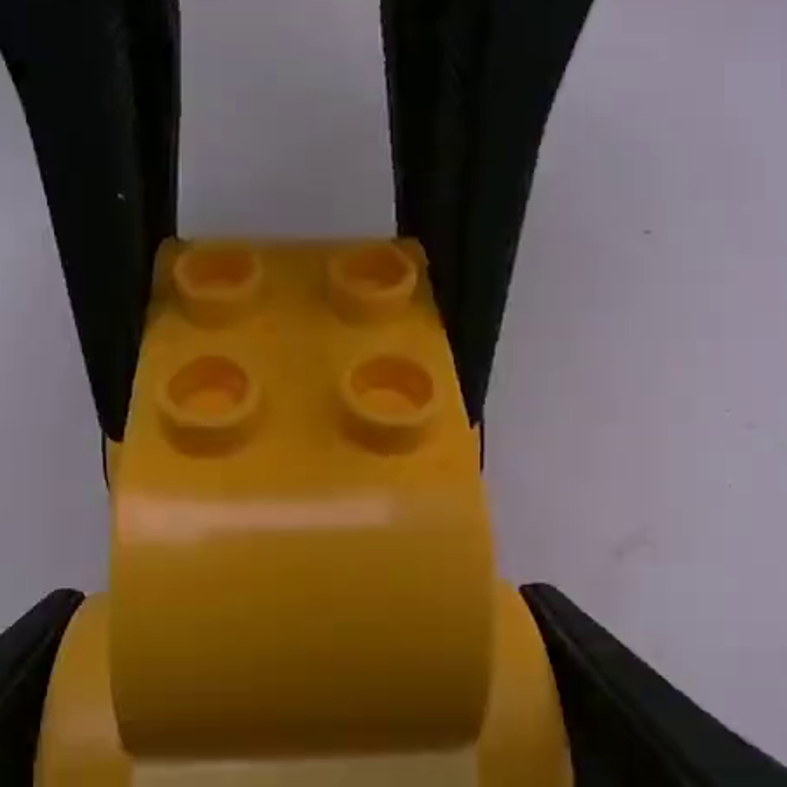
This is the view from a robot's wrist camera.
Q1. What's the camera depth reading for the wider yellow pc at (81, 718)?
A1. 6.5 cm

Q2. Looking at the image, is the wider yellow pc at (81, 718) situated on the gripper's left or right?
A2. left

